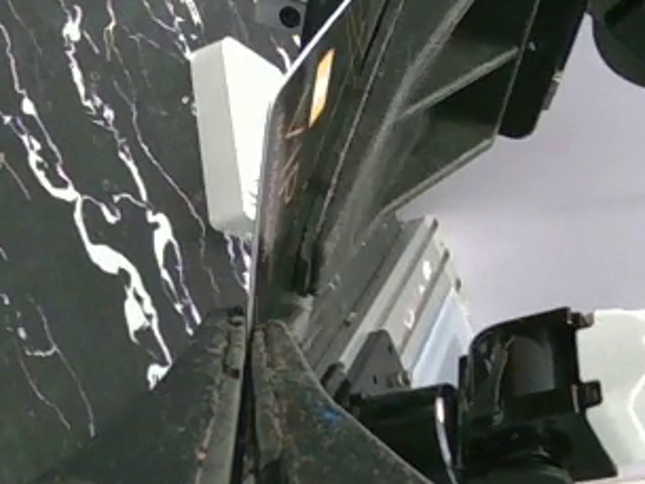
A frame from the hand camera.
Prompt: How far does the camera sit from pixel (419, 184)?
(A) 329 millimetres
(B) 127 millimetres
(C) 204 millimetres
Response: (C)

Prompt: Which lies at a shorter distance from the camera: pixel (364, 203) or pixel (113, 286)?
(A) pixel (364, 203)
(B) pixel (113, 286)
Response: (A)

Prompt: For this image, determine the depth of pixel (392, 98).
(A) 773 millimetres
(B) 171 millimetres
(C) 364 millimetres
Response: (B)

